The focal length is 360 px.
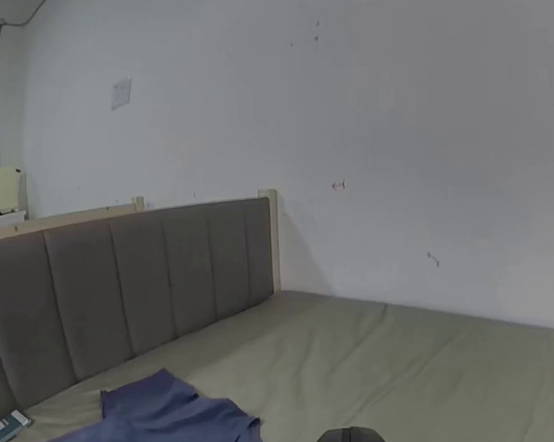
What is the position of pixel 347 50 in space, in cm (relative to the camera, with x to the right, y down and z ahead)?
(21.3, -58.8, 112.1)

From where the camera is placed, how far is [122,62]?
1915 mm

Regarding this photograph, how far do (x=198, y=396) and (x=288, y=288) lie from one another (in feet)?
2.512

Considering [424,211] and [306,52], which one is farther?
[306,52]

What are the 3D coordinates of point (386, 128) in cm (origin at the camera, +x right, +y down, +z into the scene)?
(33.3, -30.2, 107.2)

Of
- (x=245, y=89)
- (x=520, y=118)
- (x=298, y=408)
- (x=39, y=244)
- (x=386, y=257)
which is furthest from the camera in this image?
(x=245, y=89)

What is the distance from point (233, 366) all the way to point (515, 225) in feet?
2.798

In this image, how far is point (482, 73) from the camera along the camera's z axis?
34.48 inches

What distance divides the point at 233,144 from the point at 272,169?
8.79 inches

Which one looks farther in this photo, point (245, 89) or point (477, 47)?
point (245, 89)

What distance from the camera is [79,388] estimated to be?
0.665 m

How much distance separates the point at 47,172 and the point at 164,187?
6.059 feet

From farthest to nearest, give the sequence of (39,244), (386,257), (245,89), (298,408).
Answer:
(245,89) → (386,257) → (39,244) → (298,408)

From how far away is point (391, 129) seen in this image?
3.483 feet

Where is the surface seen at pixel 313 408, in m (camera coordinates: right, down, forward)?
(0.057, 0.331, 0.565)

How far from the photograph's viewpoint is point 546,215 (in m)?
0.800

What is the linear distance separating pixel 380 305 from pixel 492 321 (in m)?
0.360

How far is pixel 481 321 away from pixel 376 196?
1.685ft

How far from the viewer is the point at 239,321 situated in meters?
1.029

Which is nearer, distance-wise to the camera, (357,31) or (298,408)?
(298,408)

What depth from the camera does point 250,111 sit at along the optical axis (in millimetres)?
1380

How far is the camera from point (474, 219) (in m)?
0.929

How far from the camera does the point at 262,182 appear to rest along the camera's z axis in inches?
54.23
